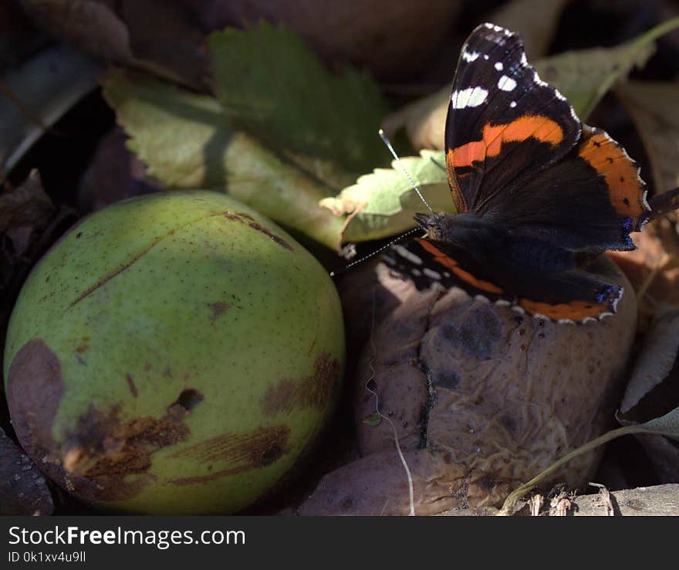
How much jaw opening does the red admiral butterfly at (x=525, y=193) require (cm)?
4.8 cm
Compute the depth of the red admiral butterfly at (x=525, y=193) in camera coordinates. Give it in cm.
19.8 cm
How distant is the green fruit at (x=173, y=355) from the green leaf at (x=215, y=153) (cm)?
6.1 cm
